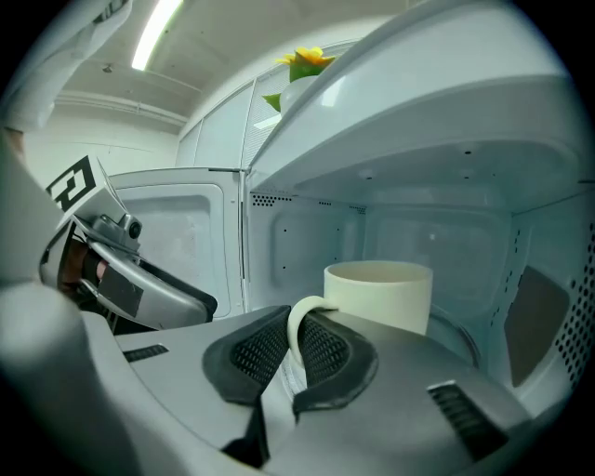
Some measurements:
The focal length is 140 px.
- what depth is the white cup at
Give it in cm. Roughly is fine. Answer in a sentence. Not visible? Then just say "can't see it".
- The camera is 8 cm from the white cup.
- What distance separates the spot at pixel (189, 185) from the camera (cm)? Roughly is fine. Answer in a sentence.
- I'd estimate 15 cm.
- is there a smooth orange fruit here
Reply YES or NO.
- NO
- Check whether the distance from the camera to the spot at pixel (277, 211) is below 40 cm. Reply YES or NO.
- YES
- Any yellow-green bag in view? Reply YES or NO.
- NO
